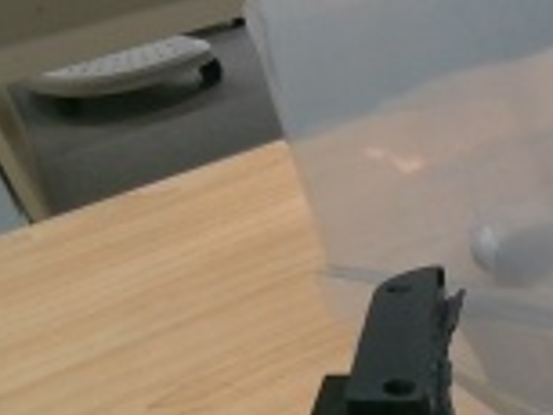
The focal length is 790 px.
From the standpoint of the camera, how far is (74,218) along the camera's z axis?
1.626 ft

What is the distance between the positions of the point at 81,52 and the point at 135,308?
42.87 inches

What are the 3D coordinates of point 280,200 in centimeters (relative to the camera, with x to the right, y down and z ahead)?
(0.4, -0.4, 46.6)

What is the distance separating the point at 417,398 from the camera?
2.97 inches

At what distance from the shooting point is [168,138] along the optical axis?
6.044ft

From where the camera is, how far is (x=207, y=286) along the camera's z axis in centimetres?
41.6

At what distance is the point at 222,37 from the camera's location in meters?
2.25

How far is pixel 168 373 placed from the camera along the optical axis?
37.0cm

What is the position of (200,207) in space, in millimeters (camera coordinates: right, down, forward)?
(-41, 1, 478)

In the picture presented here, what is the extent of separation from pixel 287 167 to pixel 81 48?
1.02 m

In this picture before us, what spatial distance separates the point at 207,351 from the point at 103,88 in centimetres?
163.4

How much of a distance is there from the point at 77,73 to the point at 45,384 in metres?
1.64

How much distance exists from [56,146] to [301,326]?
5.301 feet

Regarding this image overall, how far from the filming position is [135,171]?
5.745 feet

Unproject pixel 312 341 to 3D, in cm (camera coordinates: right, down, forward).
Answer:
(1.7, 6.2, 36.5)

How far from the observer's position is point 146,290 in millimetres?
423

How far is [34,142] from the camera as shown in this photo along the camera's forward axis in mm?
1947
